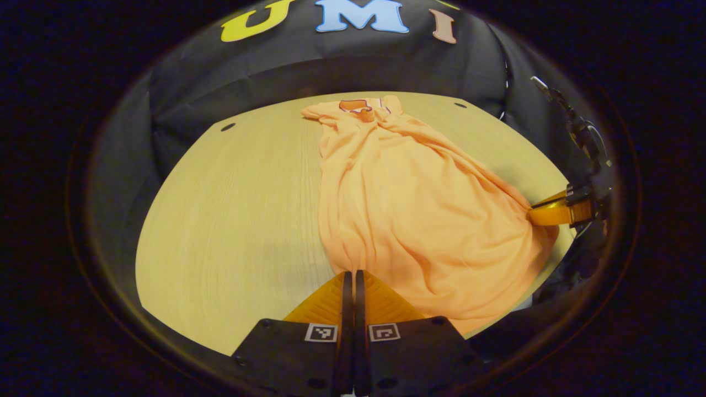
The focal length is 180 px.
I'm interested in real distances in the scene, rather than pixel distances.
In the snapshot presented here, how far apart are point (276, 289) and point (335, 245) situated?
7.9 centimetres

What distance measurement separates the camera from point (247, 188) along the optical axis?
23.4 centimetres

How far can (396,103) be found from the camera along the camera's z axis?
381 mm

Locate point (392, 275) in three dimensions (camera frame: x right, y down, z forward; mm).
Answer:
(36, 76, 145)

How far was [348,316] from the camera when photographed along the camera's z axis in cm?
8.2

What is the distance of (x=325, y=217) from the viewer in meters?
0.190

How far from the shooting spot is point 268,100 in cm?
54.7

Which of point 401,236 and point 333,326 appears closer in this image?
point 333,326

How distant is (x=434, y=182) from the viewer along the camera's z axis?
0.701ft

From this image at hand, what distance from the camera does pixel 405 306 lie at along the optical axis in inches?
3.57

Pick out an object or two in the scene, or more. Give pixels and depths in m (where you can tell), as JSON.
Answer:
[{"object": "crumpled orange cloth shirt", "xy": [408, 215], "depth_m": 0.186}, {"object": "black cloth wall", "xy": [331, 60]}, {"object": "pale wooden tabletop", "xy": [231, 221], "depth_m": 0.195}]

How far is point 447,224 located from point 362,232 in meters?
0.096

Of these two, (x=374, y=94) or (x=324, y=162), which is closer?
(x=324, y=162)

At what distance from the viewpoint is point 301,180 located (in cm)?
23.8

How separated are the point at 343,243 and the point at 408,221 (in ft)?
0.239

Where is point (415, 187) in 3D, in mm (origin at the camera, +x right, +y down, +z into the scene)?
(78, -21, 211)

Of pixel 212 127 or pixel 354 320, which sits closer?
pixel 354 320

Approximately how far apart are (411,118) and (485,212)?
265 mm
